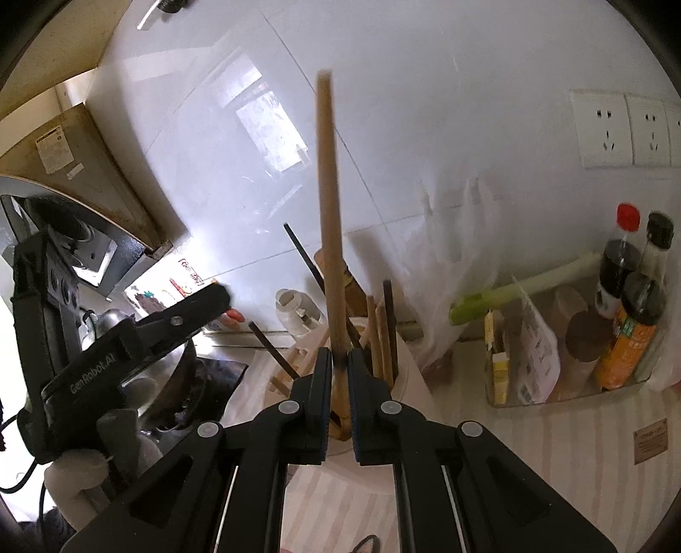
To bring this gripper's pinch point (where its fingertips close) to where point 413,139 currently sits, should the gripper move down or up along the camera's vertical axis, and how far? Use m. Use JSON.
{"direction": "up", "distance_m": 0.188}

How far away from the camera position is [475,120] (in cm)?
19.1

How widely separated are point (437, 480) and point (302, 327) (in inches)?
14.01

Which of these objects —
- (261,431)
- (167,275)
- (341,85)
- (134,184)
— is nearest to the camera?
(261,431)

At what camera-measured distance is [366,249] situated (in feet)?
1.15

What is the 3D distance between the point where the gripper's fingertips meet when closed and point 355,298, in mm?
214

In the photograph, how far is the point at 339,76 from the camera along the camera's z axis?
0.20m

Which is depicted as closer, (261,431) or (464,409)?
(261,431)

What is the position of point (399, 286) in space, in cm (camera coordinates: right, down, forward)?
(8.7, -0.4, 37.5)

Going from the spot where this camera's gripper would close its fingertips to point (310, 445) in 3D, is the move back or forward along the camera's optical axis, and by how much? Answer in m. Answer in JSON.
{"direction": "back", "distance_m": 0.065}

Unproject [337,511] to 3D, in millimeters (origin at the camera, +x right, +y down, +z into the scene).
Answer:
(-2, 305, 266)

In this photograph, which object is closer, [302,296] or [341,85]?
[341,85]

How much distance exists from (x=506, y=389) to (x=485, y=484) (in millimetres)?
273

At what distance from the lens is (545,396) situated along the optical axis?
199 mm

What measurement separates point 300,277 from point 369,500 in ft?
1.18

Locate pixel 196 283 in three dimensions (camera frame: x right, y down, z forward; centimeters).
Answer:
(-34.5, -1.3, 56.9)

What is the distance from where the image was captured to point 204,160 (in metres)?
0.32

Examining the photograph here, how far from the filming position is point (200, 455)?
0.05m

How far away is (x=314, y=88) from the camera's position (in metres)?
0.22

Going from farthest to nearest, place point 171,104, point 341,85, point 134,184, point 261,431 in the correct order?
point 134,184
point 171,104
point 341,85
point 261,431

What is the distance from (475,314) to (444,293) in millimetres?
52

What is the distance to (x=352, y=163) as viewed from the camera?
0.27m

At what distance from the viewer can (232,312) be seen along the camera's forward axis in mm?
602

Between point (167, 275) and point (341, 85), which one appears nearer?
point (341, 85)

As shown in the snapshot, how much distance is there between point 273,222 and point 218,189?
0.342 ft

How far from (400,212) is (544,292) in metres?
0.21

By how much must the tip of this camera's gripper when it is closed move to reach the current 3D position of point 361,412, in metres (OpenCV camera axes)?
(0.006, 0.004, -0.051)
